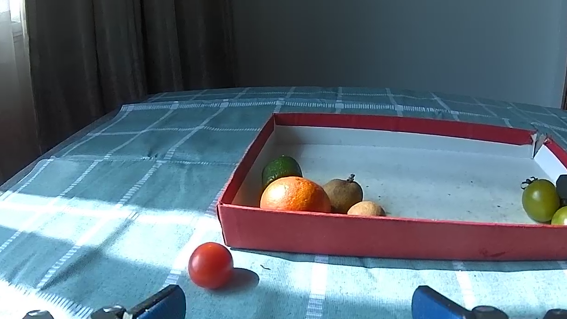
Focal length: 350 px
From the camera's view, the space between the orange at pixel (293, 193) and the green fruit at pixel (540, 201) lies on which side of the orange at pixel (293, 193), right or left?
=> right
Which vertical line of a 3x3 composition grid lies farther from the shallow red box at pixel (445, 182): left or right?
=> left
On a mirror-reversed display of this view, which side of the red cherry tomato at pixel (211, 262) would the green fruit at pixel (540, 201) show up on, left or right?
=> left
Compared with panning right, does panning the camera left carry less or more chance of the shallow red box at pixel (445, 182) blocking the middle of the view?
=> less
